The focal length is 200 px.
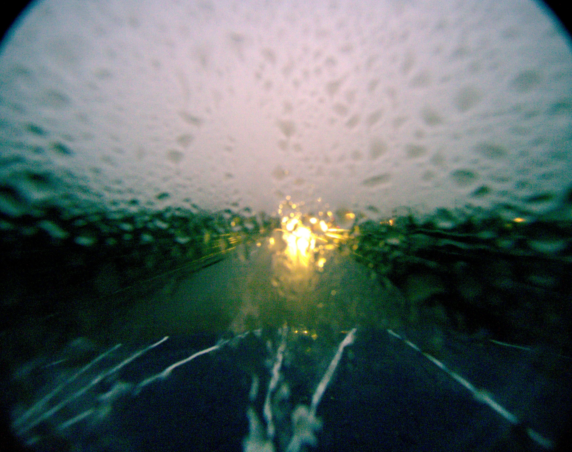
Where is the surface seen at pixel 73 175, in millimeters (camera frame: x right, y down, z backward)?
(-28014, -6847, -26311)

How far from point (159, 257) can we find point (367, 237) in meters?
9.77

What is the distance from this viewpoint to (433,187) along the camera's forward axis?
225 centimetres

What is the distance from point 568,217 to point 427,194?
11088 centimetres

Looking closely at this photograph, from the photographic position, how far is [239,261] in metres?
10.3

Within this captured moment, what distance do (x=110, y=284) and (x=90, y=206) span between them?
24030mm

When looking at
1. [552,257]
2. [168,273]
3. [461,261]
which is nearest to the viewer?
[552,257]

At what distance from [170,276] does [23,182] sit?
30.4 metres

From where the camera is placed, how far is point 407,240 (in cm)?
692

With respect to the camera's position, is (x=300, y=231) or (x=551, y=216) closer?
(x=300, y=231)

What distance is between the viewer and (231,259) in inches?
428

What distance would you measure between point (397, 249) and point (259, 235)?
27.8 m

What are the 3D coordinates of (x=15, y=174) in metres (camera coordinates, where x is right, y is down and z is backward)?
(-29.32, -5.82, -21.72)

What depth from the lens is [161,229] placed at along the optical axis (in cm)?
2537

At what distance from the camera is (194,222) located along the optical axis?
3030cm

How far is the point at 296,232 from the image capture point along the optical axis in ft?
126

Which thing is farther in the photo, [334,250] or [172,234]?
[172,234]

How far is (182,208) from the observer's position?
92.4ft

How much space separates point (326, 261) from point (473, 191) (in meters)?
7.66

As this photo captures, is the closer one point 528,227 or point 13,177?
point 528,227

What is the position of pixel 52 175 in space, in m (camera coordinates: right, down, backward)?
(-32.16, -7.24, -27.50)

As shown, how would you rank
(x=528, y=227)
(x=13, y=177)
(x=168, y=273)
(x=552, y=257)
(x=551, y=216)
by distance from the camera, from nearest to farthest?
(x=552, y=257) → (x=168, y=273) → (x=528, y=227) → (x=13, y=177) → (x=551, y=216)

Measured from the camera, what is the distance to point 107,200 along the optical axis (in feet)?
88.1
